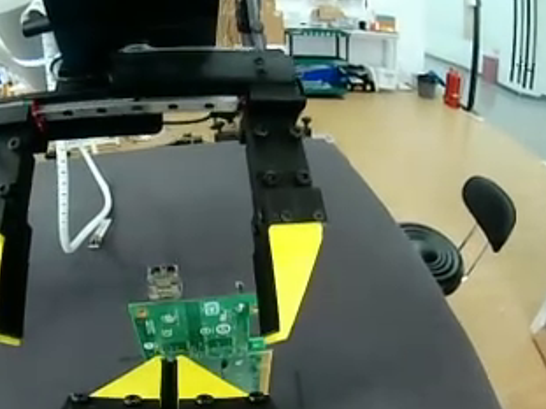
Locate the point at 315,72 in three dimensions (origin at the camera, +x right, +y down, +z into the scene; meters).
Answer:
(0.498, -1.400, 3.815)

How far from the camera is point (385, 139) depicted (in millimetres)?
2896

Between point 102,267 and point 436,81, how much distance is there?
467.7 cm

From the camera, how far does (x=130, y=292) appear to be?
36.3 cm

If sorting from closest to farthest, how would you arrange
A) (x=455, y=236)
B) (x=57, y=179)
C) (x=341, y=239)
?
1. (x=341, y=239)
2. (x=57, y=179)
3. (x=455, y=236)

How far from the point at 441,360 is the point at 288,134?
0.269 metres

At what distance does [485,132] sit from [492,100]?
2.574ft

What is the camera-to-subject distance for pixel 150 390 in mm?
82

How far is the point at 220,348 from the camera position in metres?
0.181

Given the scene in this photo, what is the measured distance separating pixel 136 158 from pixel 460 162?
2611 millimetres

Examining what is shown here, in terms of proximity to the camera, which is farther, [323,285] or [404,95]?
[404,95]

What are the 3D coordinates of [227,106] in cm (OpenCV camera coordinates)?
(-1.8, -4.1, 15.2)

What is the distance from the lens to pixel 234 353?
185 mm

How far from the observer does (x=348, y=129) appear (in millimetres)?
3066

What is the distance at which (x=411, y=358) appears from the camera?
0.297m

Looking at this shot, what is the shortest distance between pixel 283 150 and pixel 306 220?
0.097ft

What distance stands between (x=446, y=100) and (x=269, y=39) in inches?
88.22

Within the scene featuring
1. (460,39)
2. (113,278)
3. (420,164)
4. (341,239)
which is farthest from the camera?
(460,39)

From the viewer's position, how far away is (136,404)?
7.3 cm

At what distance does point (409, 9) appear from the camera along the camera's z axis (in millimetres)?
4096

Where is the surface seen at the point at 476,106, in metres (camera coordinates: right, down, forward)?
(2.523, -1.184, 3.909)

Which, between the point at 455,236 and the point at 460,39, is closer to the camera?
the point at 455,236

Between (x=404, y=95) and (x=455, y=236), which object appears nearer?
(x=455, y=236)
